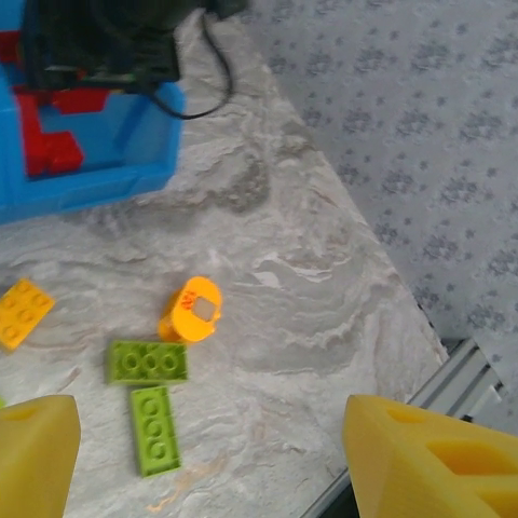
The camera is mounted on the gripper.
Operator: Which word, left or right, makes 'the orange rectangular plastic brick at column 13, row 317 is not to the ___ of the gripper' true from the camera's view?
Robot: right
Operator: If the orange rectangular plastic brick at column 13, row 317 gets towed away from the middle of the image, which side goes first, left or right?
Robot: left
